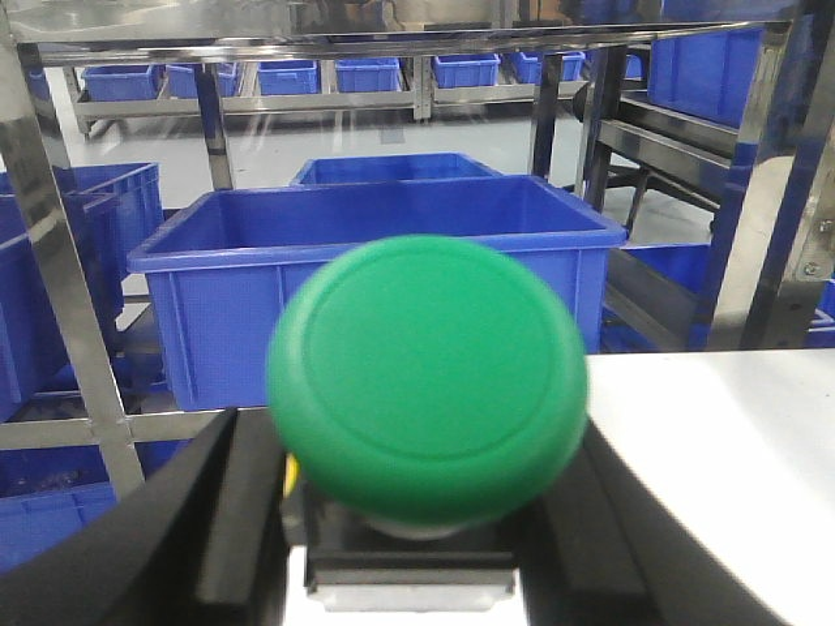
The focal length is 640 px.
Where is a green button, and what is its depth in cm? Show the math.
Location: (428, 378)
Edges: (266, 382), (587, 382)
Apparent span = 587 − 266 = 321 px
True span ≈ 4.0 cm
Depth = focal length × true span / apparent span = 640 × 4.0 / 321 = 8.0 cm
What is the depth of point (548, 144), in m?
1.29
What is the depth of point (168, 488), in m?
0.09
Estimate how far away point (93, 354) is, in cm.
62.5
